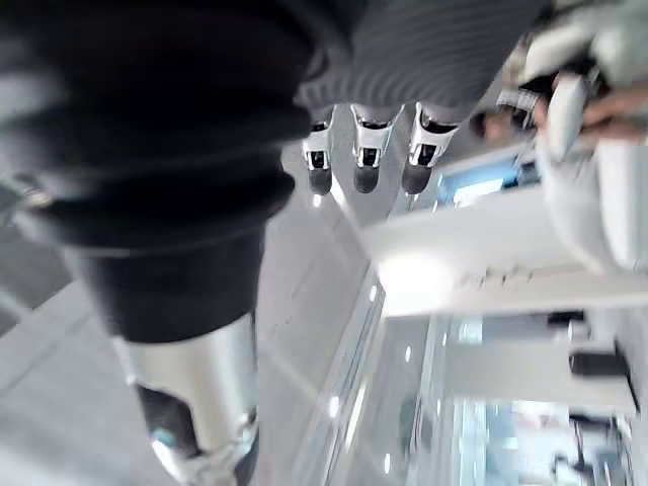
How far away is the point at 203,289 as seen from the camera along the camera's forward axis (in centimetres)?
5.9

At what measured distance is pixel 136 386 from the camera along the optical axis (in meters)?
0.068

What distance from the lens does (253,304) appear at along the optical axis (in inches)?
2.74

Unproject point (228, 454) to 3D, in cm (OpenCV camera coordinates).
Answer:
(-2.1, 4.9, 7.5)

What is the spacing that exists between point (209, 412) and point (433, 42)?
9.2 centimetres

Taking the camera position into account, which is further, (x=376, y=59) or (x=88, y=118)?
(x=376, y=59)

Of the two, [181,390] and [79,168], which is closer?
[79,168]

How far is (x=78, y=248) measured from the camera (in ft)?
0.165

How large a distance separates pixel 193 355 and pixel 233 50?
0.056 meters

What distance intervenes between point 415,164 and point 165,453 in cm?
14.2

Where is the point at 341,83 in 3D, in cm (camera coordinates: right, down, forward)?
(0.6, -3.8, 6.8)

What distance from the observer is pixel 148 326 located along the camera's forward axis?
0.196 ft

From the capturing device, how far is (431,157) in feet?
0.451

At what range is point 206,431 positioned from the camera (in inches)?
2.80

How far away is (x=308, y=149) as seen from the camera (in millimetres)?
151

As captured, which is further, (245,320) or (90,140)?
(245,320)

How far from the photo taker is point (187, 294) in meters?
0.058

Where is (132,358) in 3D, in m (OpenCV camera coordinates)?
(-0.038, 0.022, 0.064)

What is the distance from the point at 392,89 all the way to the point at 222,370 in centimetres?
7.5

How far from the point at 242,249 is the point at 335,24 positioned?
0.044 meters

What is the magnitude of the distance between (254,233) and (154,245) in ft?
0.060
